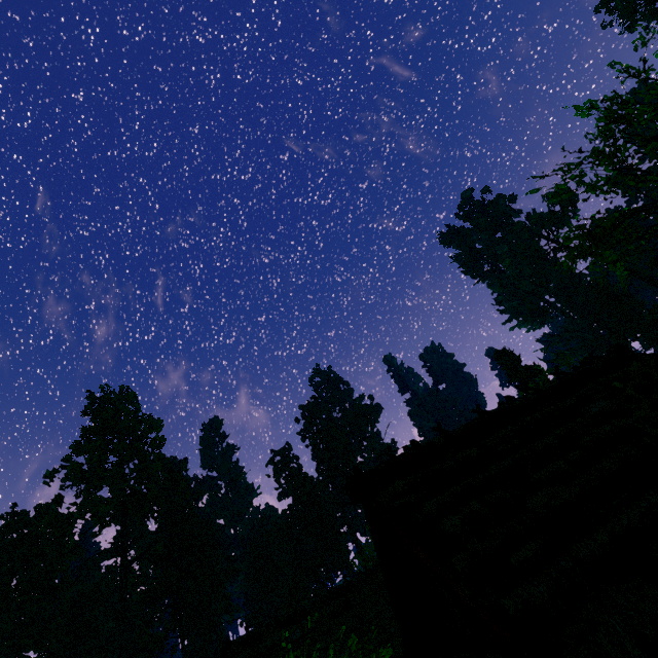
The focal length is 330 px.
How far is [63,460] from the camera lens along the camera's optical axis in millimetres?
50719

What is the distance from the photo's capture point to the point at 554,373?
1268 centimetres

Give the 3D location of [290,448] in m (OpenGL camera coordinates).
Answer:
(-8.16, -25.35, -69.62)

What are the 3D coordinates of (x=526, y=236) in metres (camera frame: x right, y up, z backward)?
(39.78, 18.49, -66.12)

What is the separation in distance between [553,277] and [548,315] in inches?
363

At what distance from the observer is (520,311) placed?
2987 inches

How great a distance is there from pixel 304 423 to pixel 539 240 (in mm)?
65886

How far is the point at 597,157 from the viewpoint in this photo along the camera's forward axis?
48.7 feet

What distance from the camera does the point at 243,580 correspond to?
72.4 m

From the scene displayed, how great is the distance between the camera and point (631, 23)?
52.1 meters

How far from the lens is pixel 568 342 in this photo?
77.8m

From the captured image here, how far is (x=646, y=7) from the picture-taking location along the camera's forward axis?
51.0 m

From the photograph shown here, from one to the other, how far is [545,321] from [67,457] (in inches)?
3851

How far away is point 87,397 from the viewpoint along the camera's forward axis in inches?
2406

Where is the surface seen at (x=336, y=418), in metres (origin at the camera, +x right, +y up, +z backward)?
(1.78, -20.78, -76.00)
